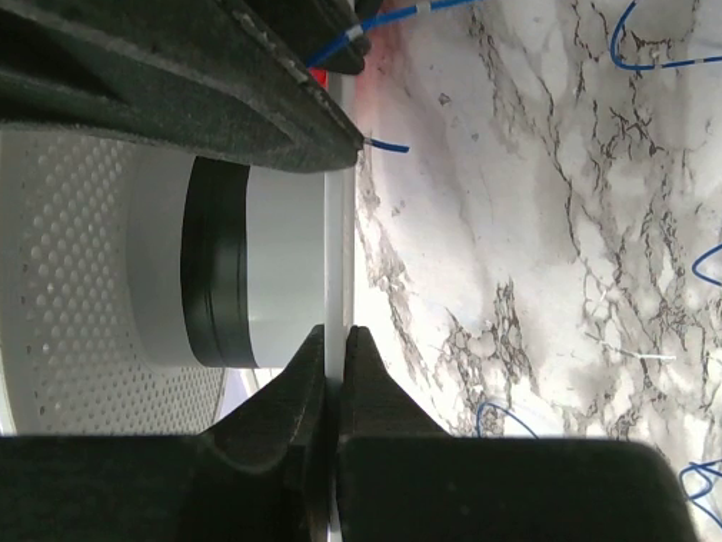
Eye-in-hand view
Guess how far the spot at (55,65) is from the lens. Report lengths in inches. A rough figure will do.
3 inches.

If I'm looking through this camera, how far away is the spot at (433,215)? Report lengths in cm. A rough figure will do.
33 centimetres.

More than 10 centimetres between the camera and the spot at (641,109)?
Yes.

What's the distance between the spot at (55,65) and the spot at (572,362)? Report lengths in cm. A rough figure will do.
29 centimetres.

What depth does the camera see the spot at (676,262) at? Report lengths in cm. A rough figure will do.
24 centimetres.

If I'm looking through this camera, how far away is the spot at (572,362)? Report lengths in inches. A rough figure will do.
12 inches.

